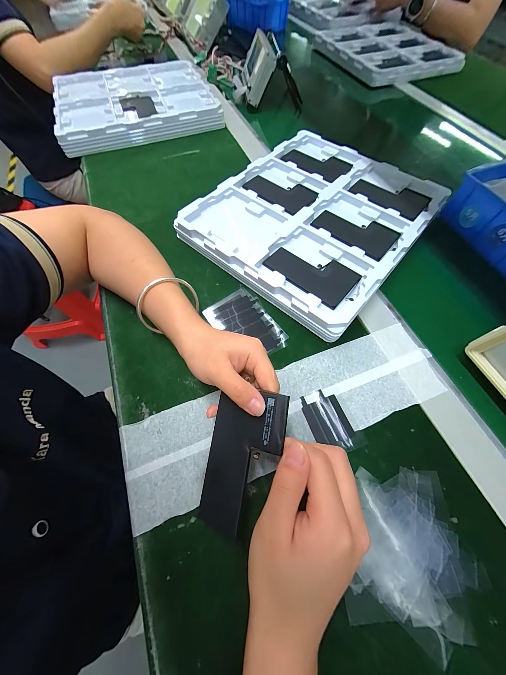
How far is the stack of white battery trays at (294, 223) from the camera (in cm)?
34.8
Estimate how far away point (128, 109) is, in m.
0.49
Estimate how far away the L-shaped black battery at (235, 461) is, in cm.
18.2
